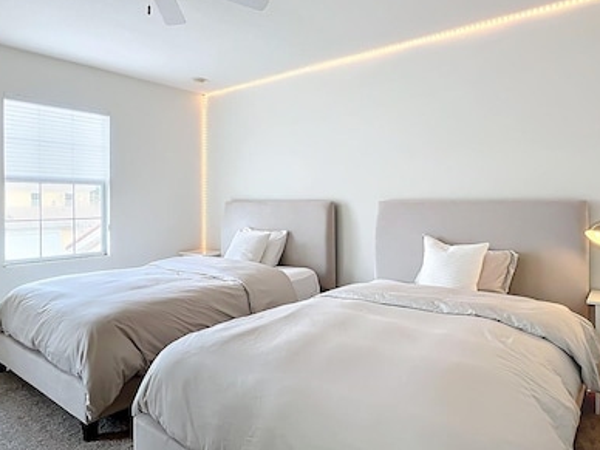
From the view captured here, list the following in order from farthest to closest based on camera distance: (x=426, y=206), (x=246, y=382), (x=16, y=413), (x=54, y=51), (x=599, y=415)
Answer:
(x=54, y=51) > (x=426, y=206) > (x=16, y=413) > (x=599, y=415) > (x=246, y=382)

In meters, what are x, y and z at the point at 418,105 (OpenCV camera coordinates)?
(1.03, -1.03, 3.49)

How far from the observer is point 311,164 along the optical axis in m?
4.32

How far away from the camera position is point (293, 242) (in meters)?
4.30

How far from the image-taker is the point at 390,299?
95.6 inches

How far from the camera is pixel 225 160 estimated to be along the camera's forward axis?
526cm

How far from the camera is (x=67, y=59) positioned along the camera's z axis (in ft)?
13.8

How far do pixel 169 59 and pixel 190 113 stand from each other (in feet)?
4.10

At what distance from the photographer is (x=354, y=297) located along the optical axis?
2.55 metres

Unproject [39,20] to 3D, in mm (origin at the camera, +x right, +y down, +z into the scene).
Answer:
(-1889, -1516, 3295)

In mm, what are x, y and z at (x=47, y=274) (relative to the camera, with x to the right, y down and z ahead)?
(-2302, 441, 4274)

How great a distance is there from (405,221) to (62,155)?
333 cm

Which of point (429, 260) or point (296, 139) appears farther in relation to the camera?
point (296, 139)

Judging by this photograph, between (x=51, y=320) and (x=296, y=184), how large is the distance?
2.47 meters

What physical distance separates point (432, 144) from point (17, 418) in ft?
11.0

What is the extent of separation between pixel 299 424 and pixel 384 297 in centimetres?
121

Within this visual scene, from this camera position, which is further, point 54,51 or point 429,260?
point 54,51

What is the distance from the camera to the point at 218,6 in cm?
293

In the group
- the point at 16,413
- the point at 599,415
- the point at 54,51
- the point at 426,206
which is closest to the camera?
the point at 599,415

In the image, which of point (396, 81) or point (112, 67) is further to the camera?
point (112, 67)

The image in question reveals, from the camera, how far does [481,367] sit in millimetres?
1490

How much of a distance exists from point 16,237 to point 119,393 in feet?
7.86

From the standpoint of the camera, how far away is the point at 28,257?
13.8 feet
